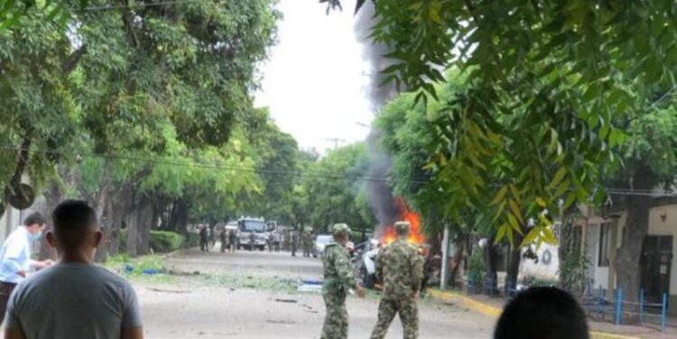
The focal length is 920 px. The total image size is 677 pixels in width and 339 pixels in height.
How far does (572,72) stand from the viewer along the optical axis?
258cm

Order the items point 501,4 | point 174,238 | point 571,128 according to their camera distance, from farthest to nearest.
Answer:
1. point 174,238
2. point 571,128
3. point 501,4

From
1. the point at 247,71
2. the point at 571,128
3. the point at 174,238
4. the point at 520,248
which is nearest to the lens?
the point at 571,128

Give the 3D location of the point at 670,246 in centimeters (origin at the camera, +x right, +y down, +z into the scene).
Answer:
(822, 190, 2284)

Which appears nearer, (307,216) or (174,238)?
(174,238)

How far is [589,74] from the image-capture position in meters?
2.37

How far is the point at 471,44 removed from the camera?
2.52 metres

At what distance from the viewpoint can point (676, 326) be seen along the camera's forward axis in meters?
18.7

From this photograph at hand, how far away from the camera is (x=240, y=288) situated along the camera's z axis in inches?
1006

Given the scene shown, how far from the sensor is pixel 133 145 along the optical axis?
1619 centimetres

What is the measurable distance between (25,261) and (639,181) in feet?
43.3

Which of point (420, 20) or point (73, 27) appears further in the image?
point (73, 27)

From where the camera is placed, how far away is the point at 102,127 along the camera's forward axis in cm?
1448

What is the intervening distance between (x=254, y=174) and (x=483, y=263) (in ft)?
46.7

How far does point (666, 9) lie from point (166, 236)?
50553 mm

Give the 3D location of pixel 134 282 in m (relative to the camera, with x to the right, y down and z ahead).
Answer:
(-5.63, 3.12, 25.50)

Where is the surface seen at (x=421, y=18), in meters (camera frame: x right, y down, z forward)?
(0.24, -0.43, 2.61)

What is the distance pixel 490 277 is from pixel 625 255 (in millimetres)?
7745

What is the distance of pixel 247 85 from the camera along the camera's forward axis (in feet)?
53.6

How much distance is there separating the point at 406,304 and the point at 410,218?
23.4 metres

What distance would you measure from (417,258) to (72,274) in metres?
7.80

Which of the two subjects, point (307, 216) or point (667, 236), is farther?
point (307, 216)

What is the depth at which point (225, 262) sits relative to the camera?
42125mm
